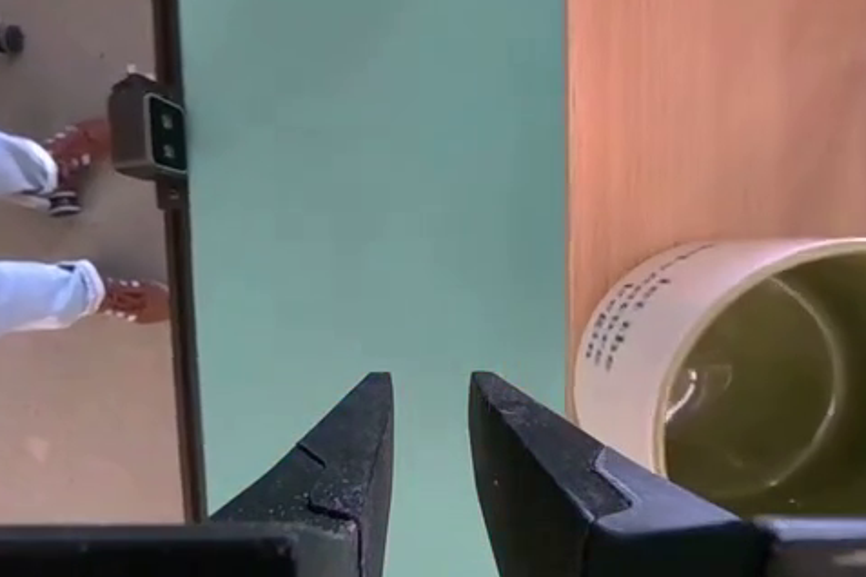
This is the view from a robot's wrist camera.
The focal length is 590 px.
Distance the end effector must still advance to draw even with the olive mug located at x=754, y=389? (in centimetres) 9.8 centimetres.
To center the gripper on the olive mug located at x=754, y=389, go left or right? Right.
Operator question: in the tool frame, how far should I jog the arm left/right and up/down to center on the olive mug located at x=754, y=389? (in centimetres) Right 12.7 centimetres and down 5.0 centimetres.
